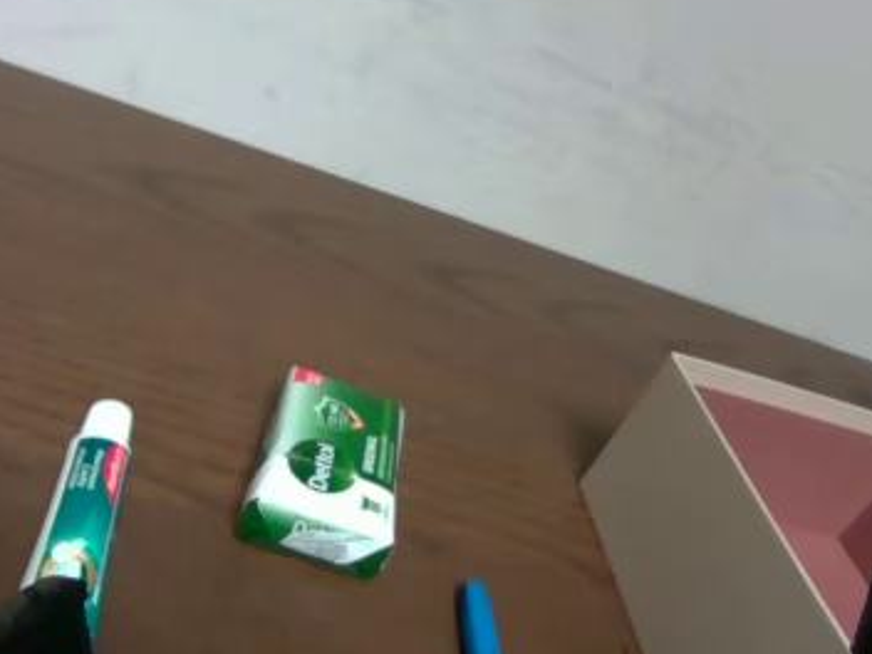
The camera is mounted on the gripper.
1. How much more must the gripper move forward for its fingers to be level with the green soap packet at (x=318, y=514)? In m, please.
0.17
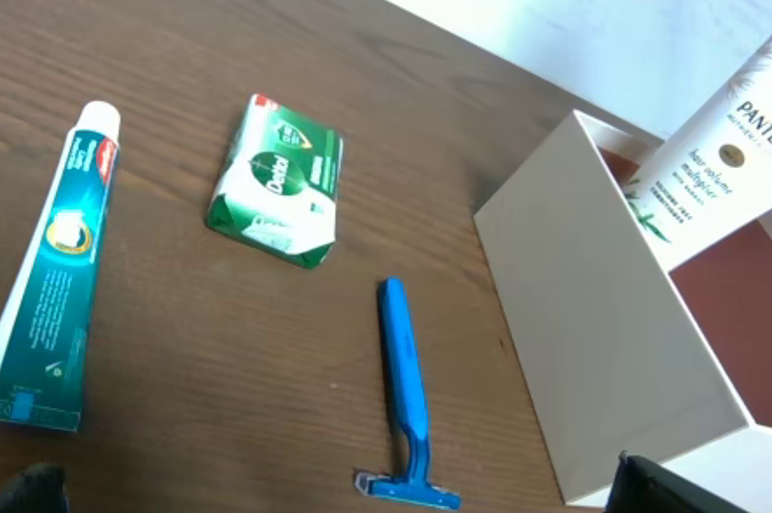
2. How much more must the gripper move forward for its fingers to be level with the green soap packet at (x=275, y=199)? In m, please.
0.18
